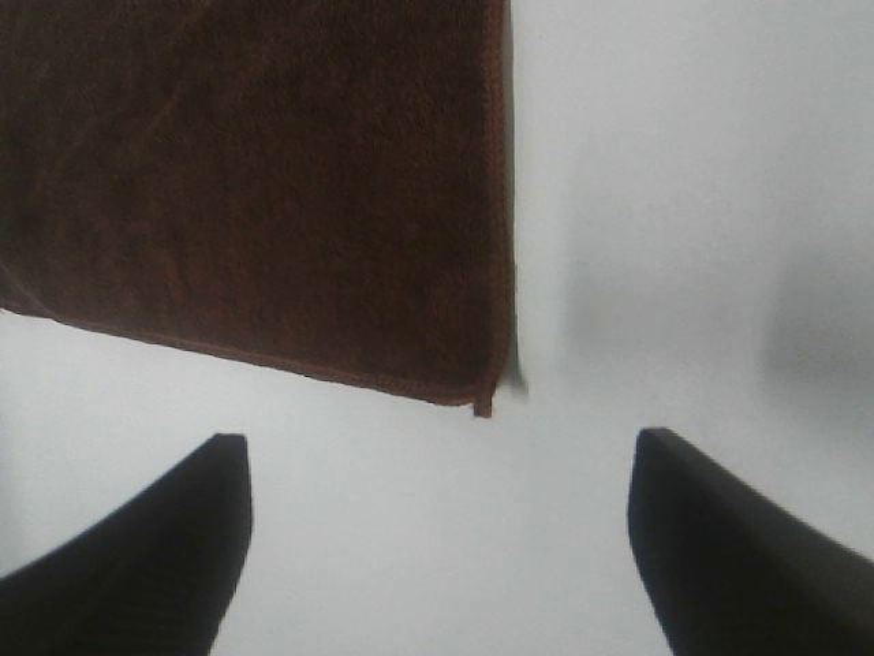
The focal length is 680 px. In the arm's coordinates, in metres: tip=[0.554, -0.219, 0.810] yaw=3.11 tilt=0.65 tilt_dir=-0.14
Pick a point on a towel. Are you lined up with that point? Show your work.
Towel: pixel (273, 178)
Spot straight below the gripper: (592, 367)
Error right in the picture ≈ -0.119 m
Error up in the picture ≈ 0.037 m
Picture right, in the arm's axes = (cos(yaw), sin(yaw)) = (cos(3.11), sin(3.11)) = (-1.000, 0.032)
Picture up, in the arm's axes = (-sin(yaw), cos(yaw)) = (-0.032, -1.000)
Move = error right · picture right + error up · picture up = -0.119 · (-1.000, 0.032) + 0.037 · (-0.032, -1.000) = (0.118, -0.041) m
Goal = tip + move = (0.554, -0.219) + (0.118, -0.041) = (0.672, -0.260) m
Distance to move = √(0.118² + (-0.041)²) = 0.125 m
Lined up (within 0.02 m)? 0.125 ≥ 0.02, so no
